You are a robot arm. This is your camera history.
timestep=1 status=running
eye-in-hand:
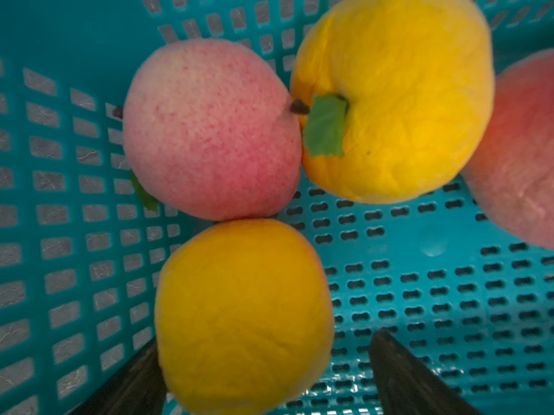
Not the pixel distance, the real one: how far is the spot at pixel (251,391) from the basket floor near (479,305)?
In the real scene, the spot at pixel (251,391) and the basket floor near (479,305) are separated by 139 mm, point to point.

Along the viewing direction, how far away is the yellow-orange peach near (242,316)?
The distance between the lens and the yellow-orange peach near (242,316) is 70 mm.

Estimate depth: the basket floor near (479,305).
The z-distance from the camera to the basket floor near (479,305) is 134 mm.

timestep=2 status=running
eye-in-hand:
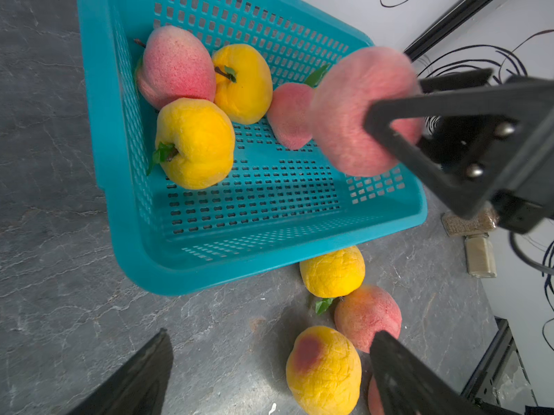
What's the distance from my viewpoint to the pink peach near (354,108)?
Along the camera's viewing axis, the pink peach near (354,108) is 147 mm out.

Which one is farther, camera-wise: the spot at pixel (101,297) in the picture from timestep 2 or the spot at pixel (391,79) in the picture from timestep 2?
Depth comparison of the spot at pixel (101,297) in the picture from timestep 2 and the spot at pixel (391,79) in the picture from timestep 2: the farther is the spot at pixel (101,297) in the picture from timestep 2.

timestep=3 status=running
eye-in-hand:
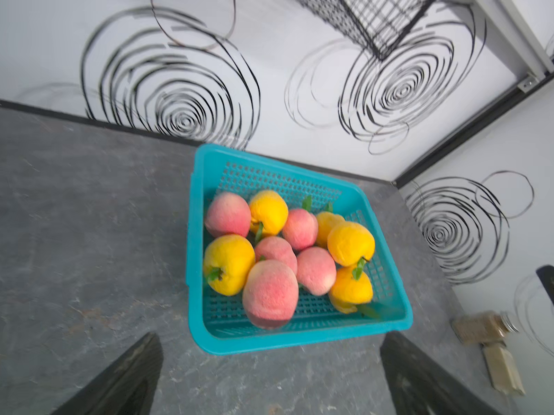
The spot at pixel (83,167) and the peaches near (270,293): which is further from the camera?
Of the spot at pixel (83,167) and the peaches near (270,293), the more distant from the viewpoint is the spot at pixel (83,167).

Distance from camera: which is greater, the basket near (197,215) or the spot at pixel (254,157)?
Between the basket near (197,215) and the spot at pixel (254,157), the more distant from the lens is the spot at pixel (254,157).

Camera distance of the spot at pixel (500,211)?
The spot at pixel (500,211) has a depth from the camera of 659 mm.

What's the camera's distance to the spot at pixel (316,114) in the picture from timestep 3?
The spot at pixel (316,114) in the picture from timestep 3 sits 555 mm from the camera.

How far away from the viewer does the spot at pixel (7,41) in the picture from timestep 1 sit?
Looking through the camera, the spot at pixel (7,41) in the picture from timestep 1 is about 71 mm away.

